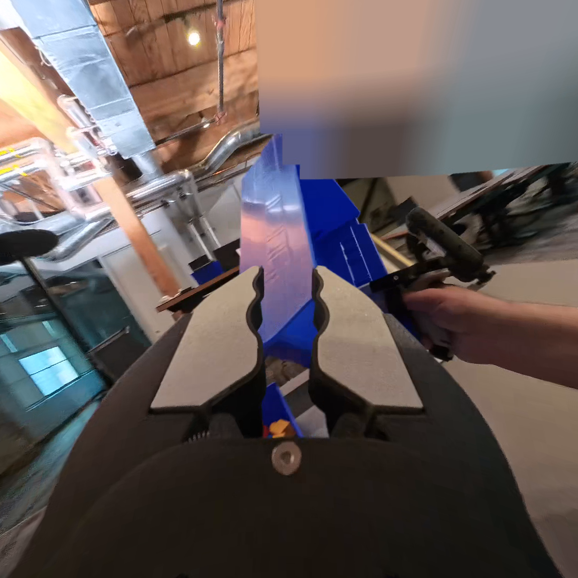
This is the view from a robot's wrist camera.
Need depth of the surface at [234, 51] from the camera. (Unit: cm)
281.3 cm
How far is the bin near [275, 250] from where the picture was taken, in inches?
7.5 in
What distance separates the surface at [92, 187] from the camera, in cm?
282.9 cm
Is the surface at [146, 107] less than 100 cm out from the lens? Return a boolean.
False
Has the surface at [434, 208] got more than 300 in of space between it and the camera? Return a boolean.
False
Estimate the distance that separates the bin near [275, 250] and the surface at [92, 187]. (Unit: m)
3.675 m
